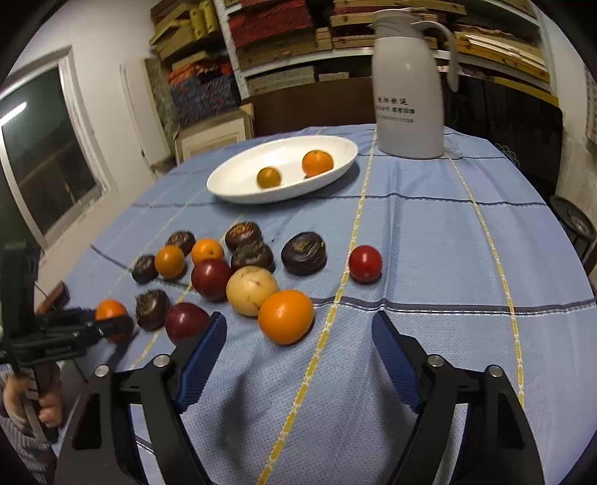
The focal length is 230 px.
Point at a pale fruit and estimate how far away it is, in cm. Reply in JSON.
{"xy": [252, 285], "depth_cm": 16.8}
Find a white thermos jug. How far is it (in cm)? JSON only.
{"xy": [408, 86], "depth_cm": 27.2}
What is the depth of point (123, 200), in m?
1.096
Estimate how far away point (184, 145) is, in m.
1.292
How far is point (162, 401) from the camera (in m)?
0.051
